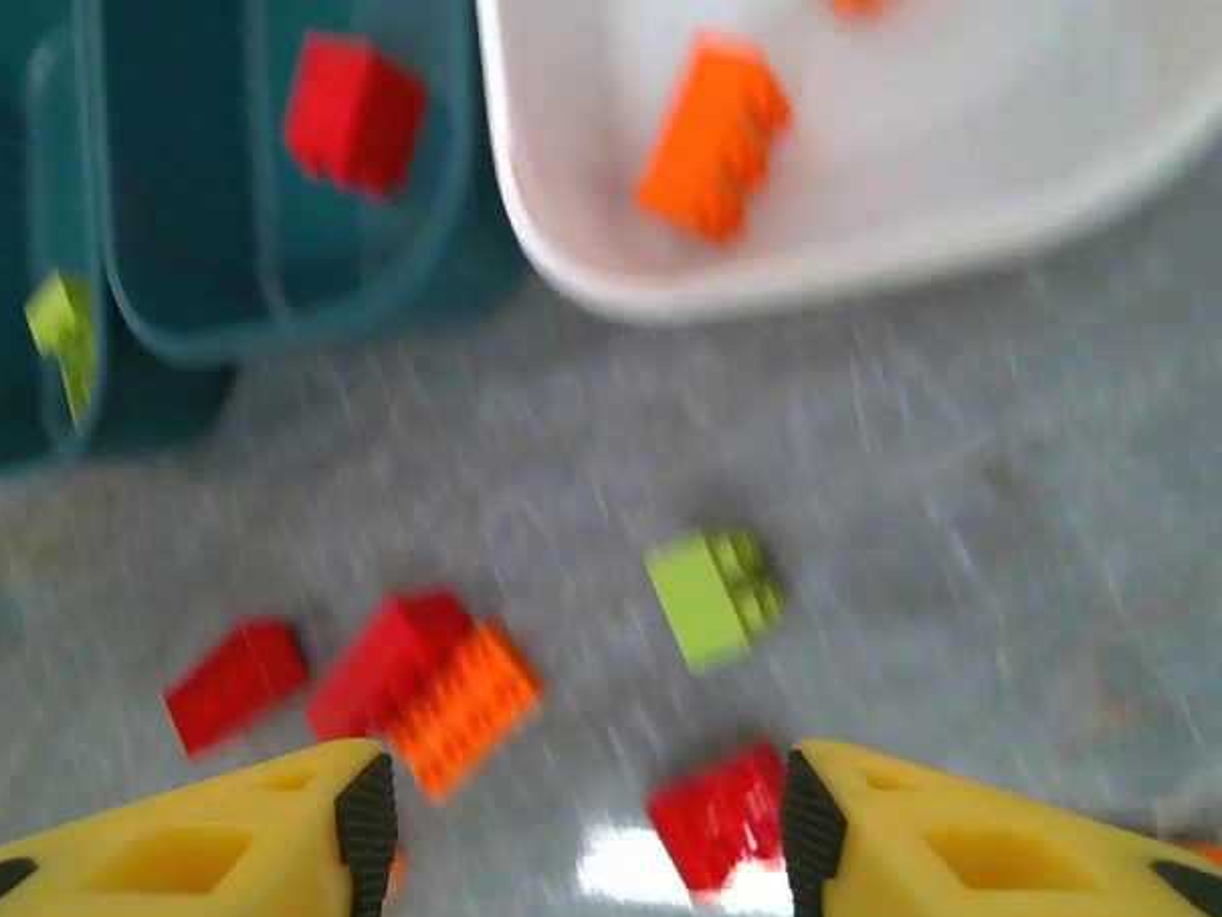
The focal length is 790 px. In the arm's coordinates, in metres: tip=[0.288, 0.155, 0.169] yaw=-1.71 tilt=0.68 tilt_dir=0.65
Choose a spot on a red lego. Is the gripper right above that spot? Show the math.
Red lego: pixel (354, 120)
Where the gripper would land: (853, 602)
Gap right in the image ≈ -0.154 m
Gap up in the image ≈ 0.160 m
Image right, in the arm's axes = (cos(yaw), sin(yaw)) = (cos(-1.71), sin(-1.71)) = (-0.139, -0.990)
Image up, in the arm's axes = (-sin(yaw), cos(yaw)) = (0.990, -0.139)
Move = gap right · image right + gap up · image up = -0.154 · (-0.139, -0.990) + 0.160 · (0.990, -0.139) = (0.180, 0.130) m
Goal = tip + move = (0.288, 0.155) + (0.180, 0.130) = (0.468, 0.285) m
Distance to move = √(0.180² + 0.130²) = 0.222 m
Lined up (within 0.02 m)? 0.222 ≥ 0.02, so no
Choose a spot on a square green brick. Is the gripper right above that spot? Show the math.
Square green brick: pixel (718, 590)
Where the gripper would land: (853, 602)
Gap right in the image ≈ -0.028 m
Gap up in the image ≈ 0.006 m
Image right, in the arm's axes = (cos(yaw), sin(yaw)) = (cos(-1.71), sin(-1.71)) = (-0.139, -0.990)
Image up, in the arm's axes = (-sin(yaw), cos(yaw)) = (0.990, -0.139)
Move = gap right · image right + gap up · image up = -0.028 · (-0.139, -0.990) + 0.006 · (0.990, -0.139) = (0.010, 0.027) m
Goal = tip + move = (0.288, 0.155) + (0.010, 0.027) = (0.298, 0.182) m
Distance to move = √(0.010² + 0.027²) = 0.029 m
Lined up (within 0.02 m)? 0.029 ≥ 0.02, so no
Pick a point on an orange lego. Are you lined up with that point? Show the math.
Orange lego: pixel (730, 112)
Where the gripper would land: (853, 602)
Gap right in the image ≈ -0.023 m
Gap up in the image ≈ 0.132 m
Image right, in the arm's axes = (cos(yaw), sin(yaw)) = (cos(-1.71), sin(-1.71)) = (-0.139, -0.990)
Image up, in the arm's axes = (-sin(yaw), cos(yaw)) = (0.990, -0.139)
Move = gap right · image right + gap up · image up = -0.023 · (-0.139, -0.990) + 0.132 · (0.990, -0.139) = (0.134, 0.004) m
Goal = tip + move = (0.288, 0.155) + (0.134, 0.004) = (0.422, 0.159) m
Distance to move = √(0.134² + 0.004²) = 0.134 m
Lined up (within 0.02 m)? 0.134 ≥ 0.02, so no
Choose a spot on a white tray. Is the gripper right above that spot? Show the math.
White tray: pixel (972, 132)
Where the gripper would land: (853, 602)
Gap right in the image ≈ 0.034 m
Gap up in the image ≈ 0.127 m
Image right, in the arm's axes = (cos(yaw), sin(yaw)) = (cos(-1.71), sin(-1.71)) = (-0.139, -0.990)
Image up, in the arm's axes = (-sin(yaw), cos(yaw)) = (0.990, -0.139)
Move = gap right · image right + gap up · image up = 0.034 · (-0.139, -0.990) + 0.127 · (0.990, -0.139) = (0.121, -0.051) m
Goal = tip + move = (0.288, 0.155) + (0.121, -0.051) = (0.409, 0.104) m
Distance to move = √(0.121² + (-0.051)²) = 0.131 m
Lined up (within 0.02 m)? 0.131 ≥ 0.02, so no
